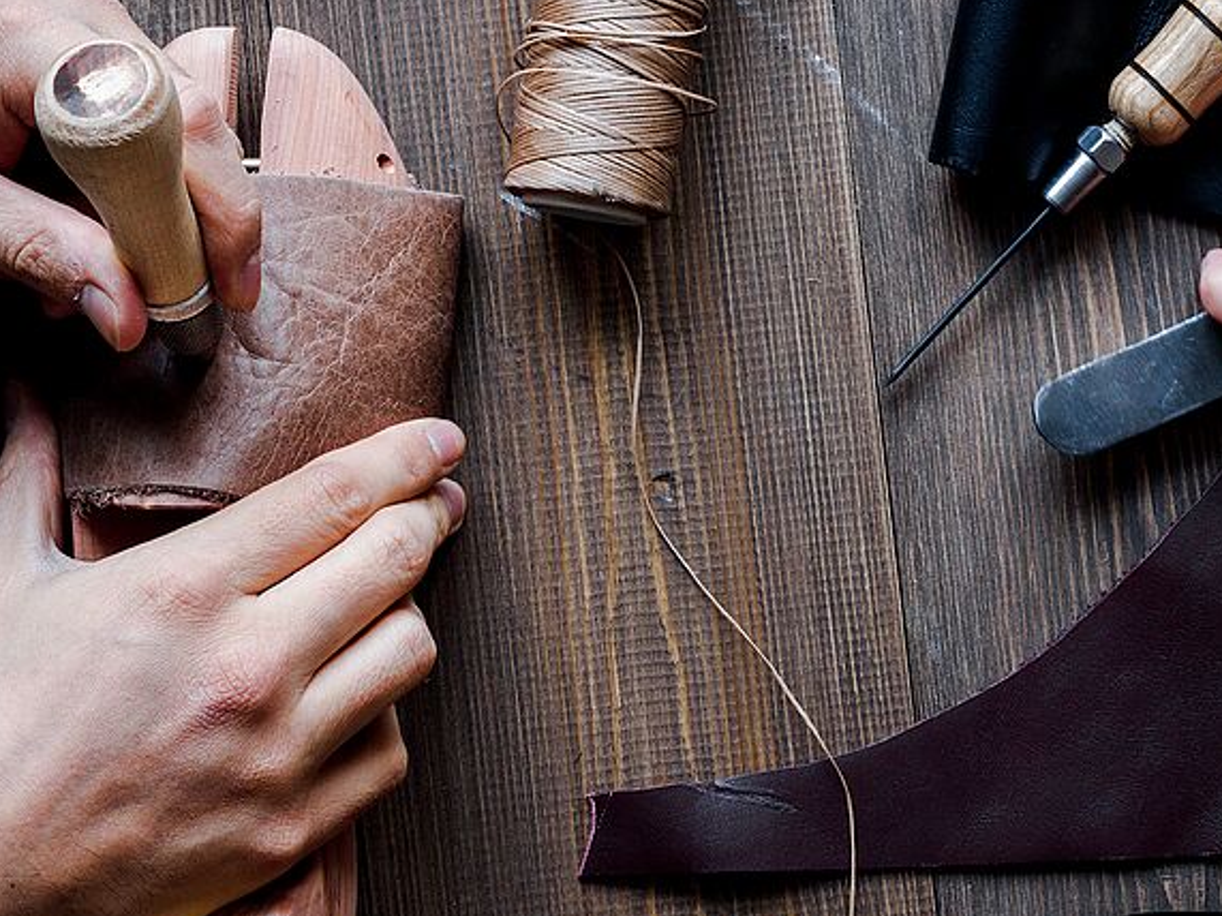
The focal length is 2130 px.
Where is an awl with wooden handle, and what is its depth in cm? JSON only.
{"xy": [133, 176], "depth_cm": 43.9}
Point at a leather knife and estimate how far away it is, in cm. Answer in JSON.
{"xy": [1152, 382], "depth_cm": 56.8}
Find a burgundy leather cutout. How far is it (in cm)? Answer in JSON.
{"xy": [1030, 750], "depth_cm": 57.4}
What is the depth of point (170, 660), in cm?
50.2
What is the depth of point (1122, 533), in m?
0.580
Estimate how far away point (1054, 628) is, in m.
0.580
